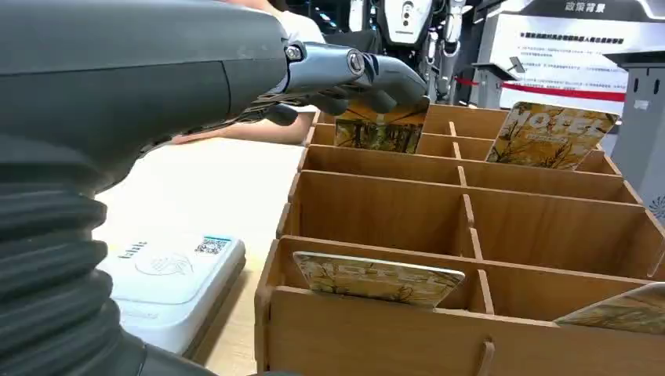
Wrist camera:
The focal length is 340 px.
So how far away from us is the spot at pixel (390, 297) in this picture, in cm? 12.6
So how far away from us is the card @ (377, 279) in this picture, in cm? 10.8
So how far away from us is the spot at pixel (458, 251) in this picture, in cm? 17.3
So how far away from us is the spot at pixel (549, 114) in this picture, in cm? 16.3
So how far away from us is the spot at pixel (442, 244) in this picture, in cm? 18.8
